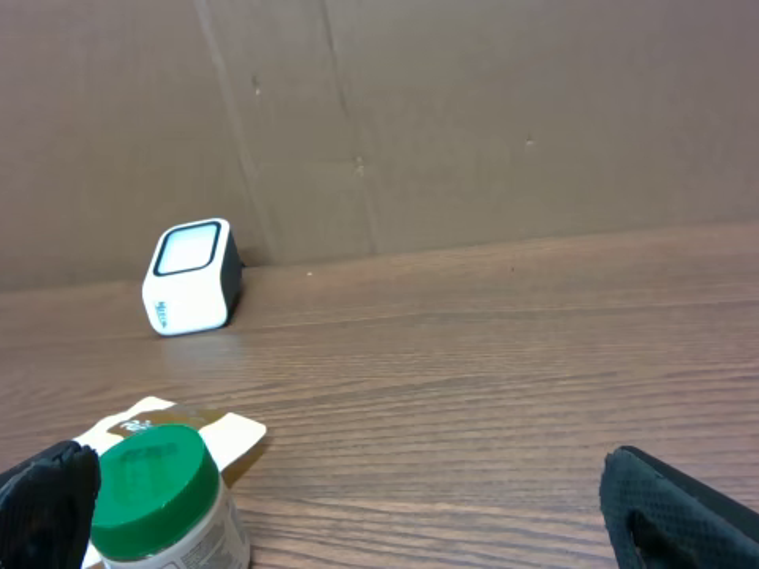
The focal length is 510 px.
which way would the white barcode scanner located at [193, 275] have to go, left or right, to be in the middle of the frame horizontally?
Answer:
Right.
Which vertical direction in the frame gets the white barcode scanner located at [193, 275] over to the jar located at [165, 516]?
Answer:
Down.
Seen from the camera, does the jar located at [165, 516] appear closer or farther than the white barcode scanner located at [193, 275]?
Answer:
Closer.
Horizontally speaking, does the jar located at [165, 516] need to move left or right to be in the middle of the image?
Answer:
Right.
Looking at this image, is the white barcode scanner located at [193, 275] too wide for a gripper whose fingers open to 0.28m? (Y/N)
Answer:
N.
